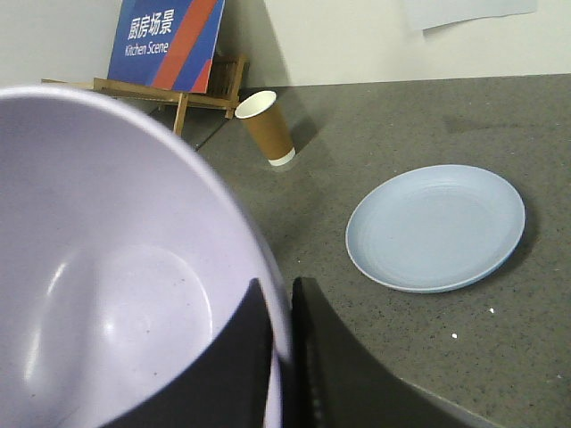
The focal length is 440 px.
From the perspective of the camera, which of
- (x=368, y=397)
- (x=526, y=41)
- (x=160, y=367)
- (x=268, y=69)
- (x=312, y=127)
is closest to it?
(x=368, y=397)

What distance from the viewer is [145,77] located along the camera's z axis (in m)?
1.18

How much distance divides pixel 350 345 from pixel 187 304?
0.308 feet

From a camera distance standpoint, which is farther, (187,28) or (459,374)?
(187,28)

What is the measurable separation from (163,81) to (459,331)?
91.5cm

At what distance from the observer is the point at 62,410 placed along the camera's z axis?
16.3cm

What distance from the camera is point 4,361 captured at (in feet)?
0.54

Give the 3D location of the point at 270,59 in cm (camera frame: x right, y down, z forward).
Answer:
(-3.8, -40.2, 115.9)

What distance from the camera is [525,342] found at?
0.45 m

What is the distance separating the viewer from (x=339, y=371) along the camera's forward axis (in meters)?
0.07

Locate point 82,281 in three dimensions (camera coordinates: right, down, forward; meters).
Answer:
(-0.080, 0.028, 0.174)

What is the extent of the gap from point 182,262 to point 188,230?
0.02 metres

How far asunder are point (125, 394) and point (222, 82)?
3.761 feet

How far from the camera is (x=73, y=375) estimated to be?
0.552 feet

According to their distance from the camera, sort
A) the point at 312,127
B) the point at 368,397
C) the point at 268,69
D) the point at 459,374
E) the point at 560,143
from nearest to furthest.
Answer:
1. the point at 368,397
2. the point at 459,374
3. the point at 560,143
4. the point at 312,127
5. the point at 268,69

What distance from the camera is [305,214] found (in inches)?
29.35

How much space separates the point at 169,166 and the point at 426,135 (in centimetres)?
70.5

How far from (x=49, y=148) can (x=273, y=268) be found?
0.09 metres

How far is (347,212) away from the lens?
703 millimetres

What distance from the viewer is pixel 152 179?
0.14 metres

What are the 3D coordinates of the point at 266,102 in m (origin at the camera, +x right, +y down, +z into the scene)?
(-0.037, -0.216, 0.869)

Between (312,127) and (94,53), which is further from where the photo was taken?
(94,53)

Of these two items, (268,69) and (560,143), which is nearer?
(560,143)
